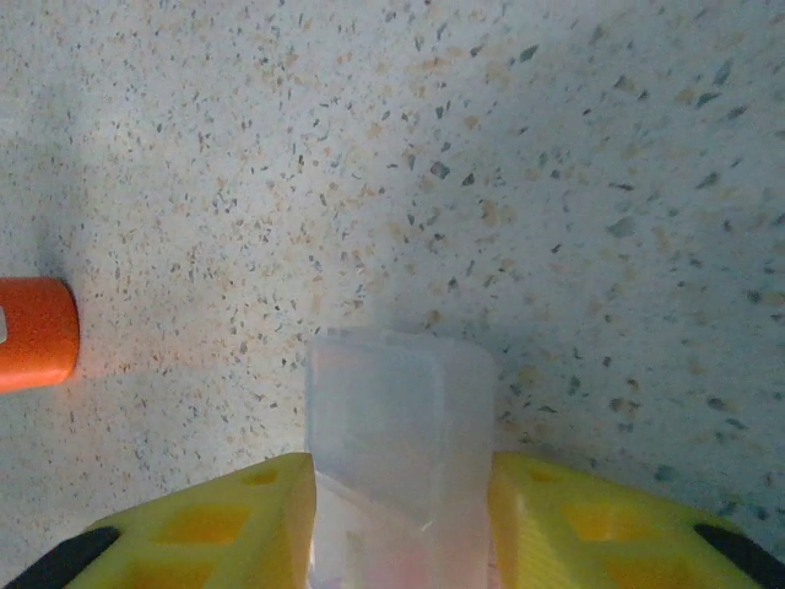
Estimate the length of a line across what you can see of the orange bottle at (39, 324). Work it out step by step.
Physical span ≈ 4.9 cm
Opposite edges: (39, 277), (39, 385)
Apparent span = 385 − 277 = 108 px
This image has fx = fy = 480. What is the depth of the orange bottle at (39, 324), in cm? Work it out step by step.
Distance = focal length × physical span / apparent span = 480 × 4.9 / 108 = 21.8 cm
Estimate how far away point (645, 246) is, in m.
0.083
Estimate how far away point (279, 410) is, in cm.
14.0
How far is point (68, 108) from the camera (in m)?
0.218
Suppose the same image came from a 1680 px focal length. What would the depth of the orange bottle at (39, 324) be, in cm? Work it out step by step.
Distance = focal length × physical span / apparent span = 1680 × 4.9 / 108 = 76.2 cm
